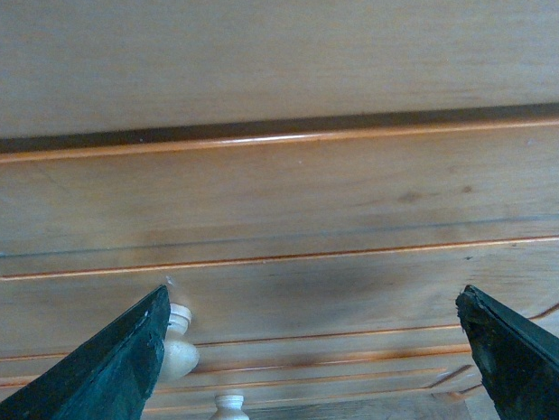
How far into the scene is the point at column 495, row 164, counting from the camera? No need to be exact.
69 millimetres
How much is the distance from the point at column 10, row 350 to the point at column 495, row 164? No need to be exact.
168 millimetres
what depth is the point at column 10, row 350 at
No need to be exact.
133 millimetres
Tell me the distance between the point at column 457, row 188 and the point at column 80, row 398. No need to be exact.
82 millimetres
please estimate depth for the point at column 118, row 378
No need to be exact.
74 millimetres
